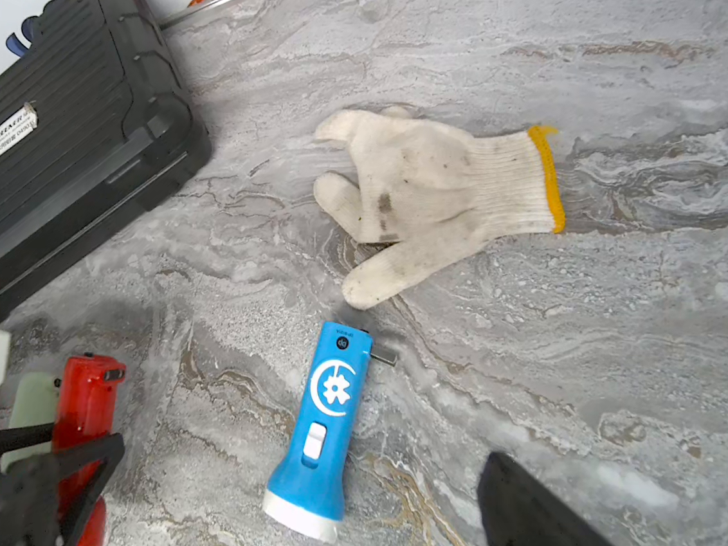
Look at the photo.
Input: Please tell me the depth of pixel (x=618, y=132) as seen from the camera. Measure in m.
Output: 0.342 m.
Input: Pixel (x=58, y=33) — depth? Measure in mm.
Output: 402 mm.
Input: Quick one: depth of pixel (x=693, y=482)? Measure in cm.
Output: 27.9 cm.
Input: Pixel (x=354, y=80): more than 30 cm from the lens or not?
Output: Yes.
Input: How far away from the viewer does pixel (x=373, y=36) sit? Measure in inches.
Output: 16.1 in.
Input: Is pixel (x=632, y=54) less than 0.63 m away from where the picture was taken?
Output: Yes.
